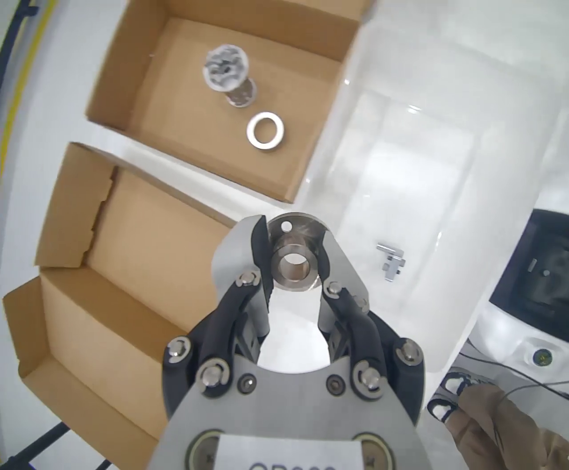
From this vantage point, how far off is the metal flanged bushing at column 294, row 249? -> Roughly 0.125 metres
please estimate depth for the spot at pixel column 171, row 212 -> Roughly 0.326 metres
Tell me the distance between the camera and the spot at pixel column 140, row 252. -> Roughly 0.342 metres
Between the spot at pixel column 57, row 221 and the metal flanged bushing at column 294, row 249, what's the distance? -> Roughly 0.384 metres
